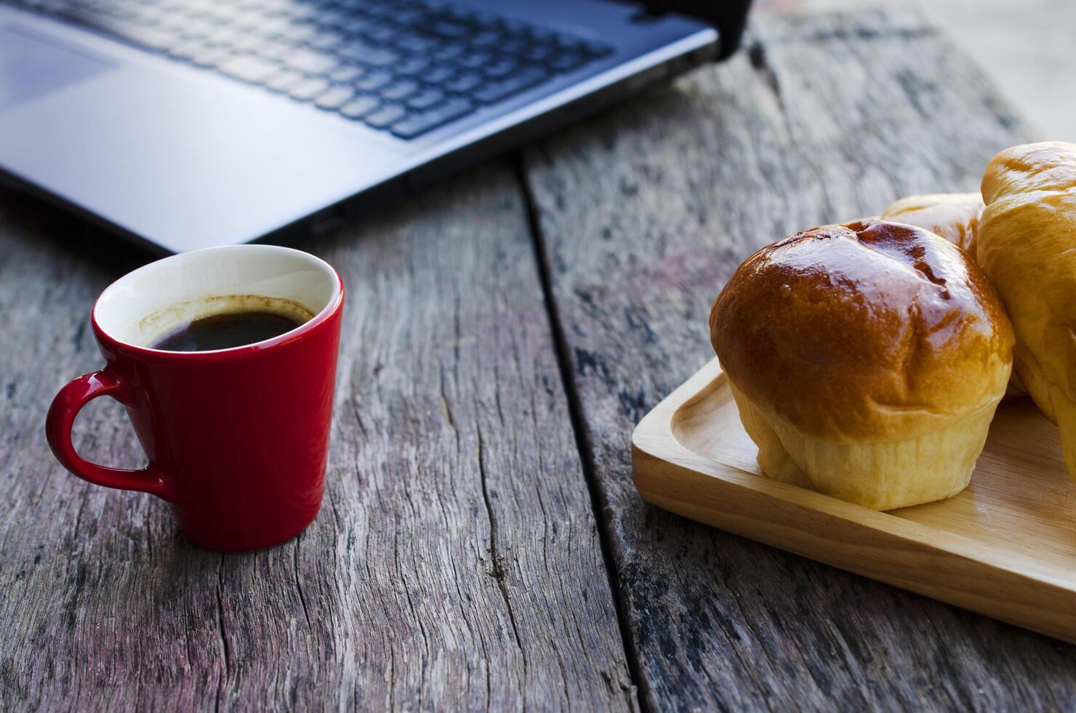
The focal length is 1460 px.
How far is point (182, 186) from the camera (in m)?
0.644
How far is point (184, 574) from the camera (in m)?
0.471
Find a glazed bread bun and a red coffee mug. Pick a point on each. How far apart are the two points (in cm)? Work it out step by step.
Glazed bread bun: pixel (865, 361), depth ≈ 43.0 cm
Red coffee mug: pixel (217, 396), depth ≈ 44.0 cm
Difference across the image ≈ 19.4 cm
Depth difference = 44.0 − 43.0 = 1.0 cm
Distance = √(difference across the image² + depth difference²) = √(19.4² + 1.0²) = 19.4 cm
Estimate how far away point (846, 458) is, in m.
0.445
